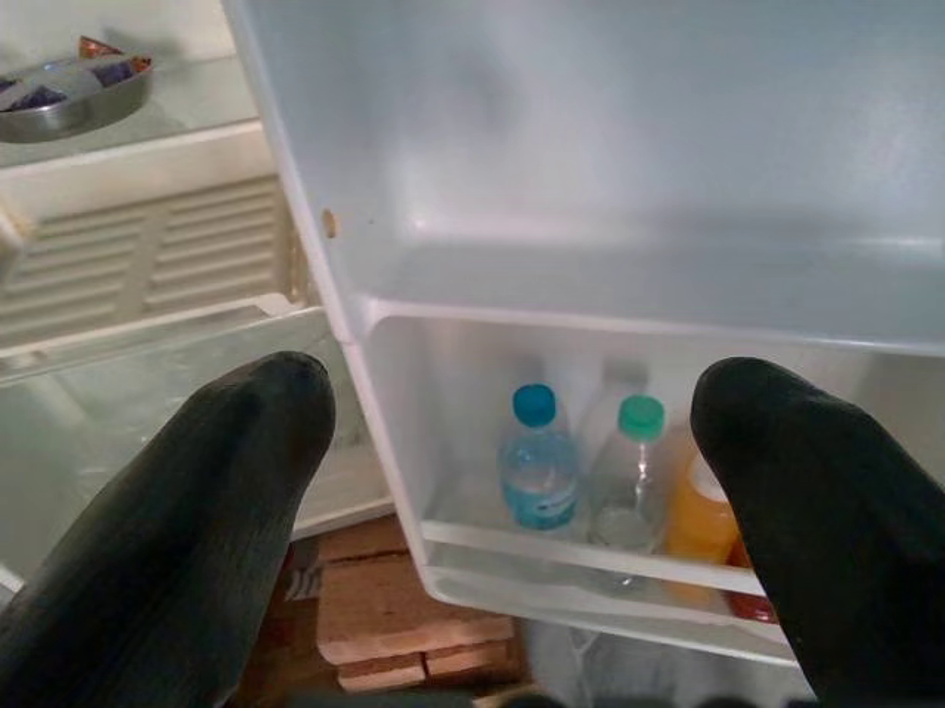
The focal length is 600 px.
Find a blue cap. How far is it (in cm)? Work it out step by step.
Pixel: (533, 401)
Edge pixels: (534, 384), (534, 427)
Size in the image = 427 - 384 = 43 px
Physical size ≈ 3.0 cm
Depth = focal length × physical size / size in the image = 600 × 3.0 / 43 = 41.9 cm
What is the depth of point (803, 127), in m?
0.264
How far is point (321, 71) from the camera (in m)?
0.246
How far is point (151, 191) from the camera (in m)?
0.694
